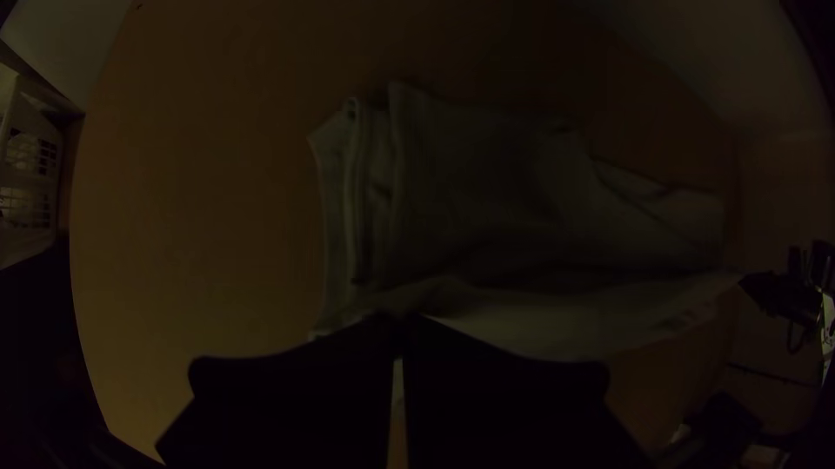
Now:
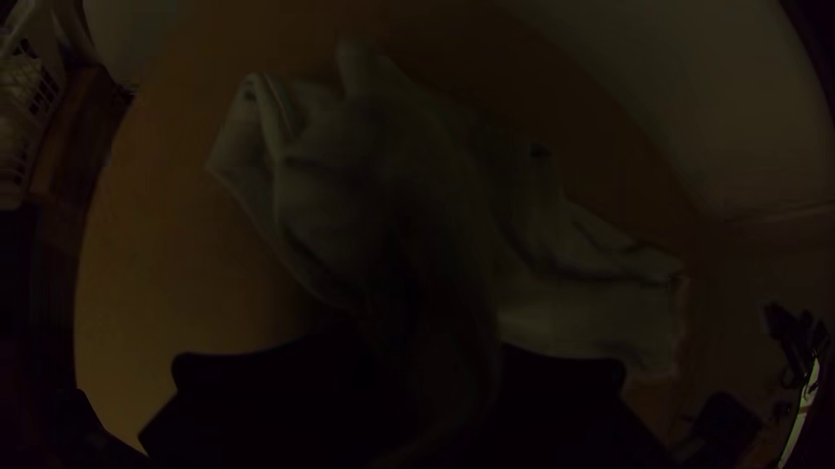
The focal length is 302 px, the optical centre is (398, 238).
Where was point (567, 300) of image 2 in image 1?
[355, 249]
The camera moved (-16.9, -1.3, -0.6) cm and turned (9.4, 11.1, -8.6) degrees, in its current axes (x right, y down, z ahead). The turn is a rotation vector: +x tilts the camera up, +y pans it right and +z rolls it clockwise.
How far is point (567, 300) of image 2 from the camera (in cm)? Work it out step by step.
Same point in image 1: (355, 249)
Lens distortion: too large to triangulate
Depth by eye ≈ 16.9 cm
